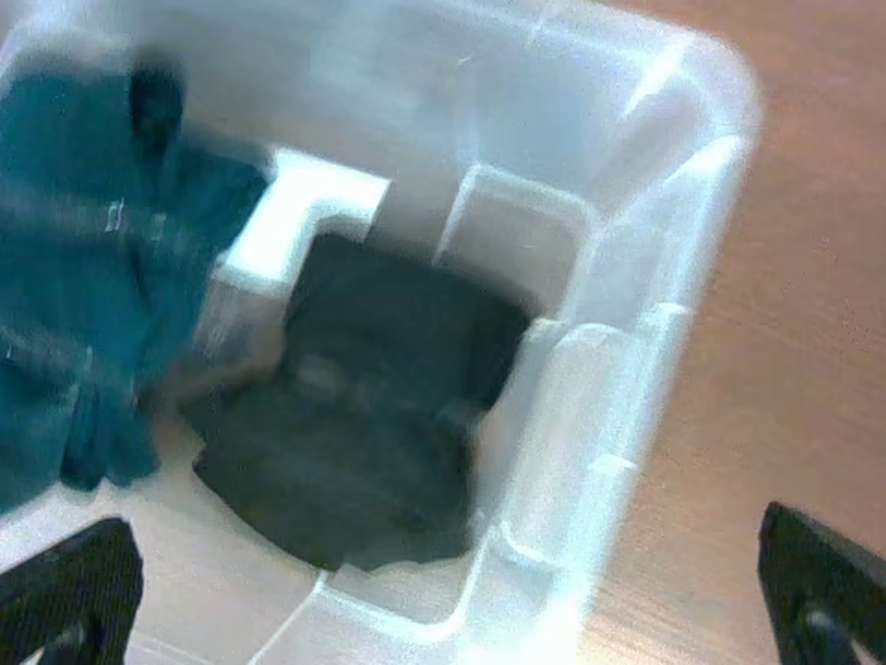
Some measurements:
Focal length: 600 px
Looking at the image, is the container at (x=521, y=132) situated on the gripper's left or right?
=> right
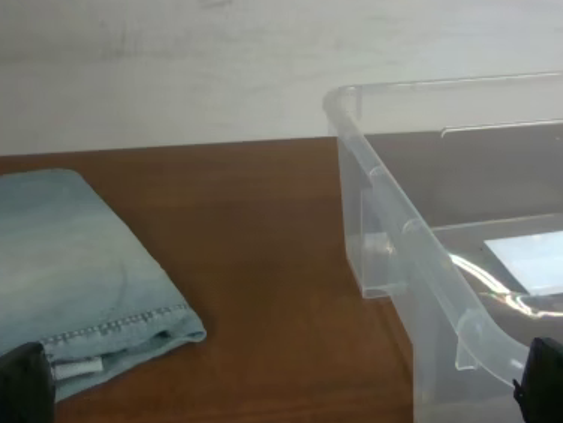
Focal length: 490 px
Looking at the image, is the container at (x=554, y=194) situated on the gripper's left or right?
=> right
